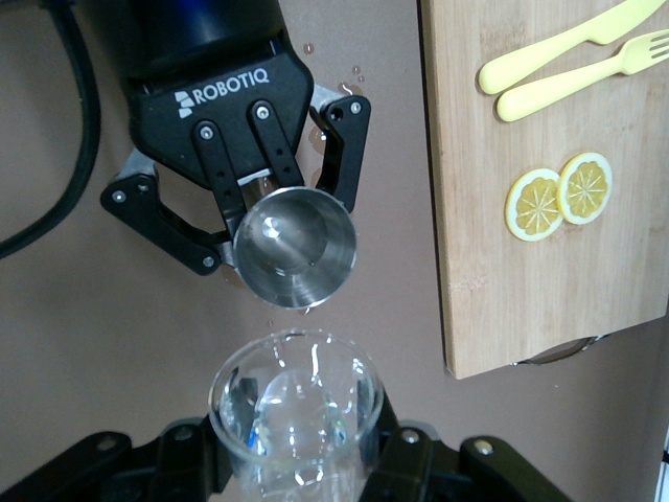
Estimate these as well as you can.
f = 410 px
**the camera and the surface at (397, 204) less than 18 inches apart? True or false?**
True.

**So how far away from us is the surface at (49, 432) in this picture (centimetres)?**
~30.1 centimetres.

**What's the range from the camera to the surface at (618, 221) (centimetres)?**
~35.3 centimetres.

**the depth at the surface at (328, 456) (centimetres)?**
~10.9 centimetres.

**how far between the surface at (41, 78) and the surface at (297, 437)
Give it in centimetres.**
~25.4 centimetres.

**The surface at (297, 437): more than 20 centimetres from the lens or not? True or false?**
False.

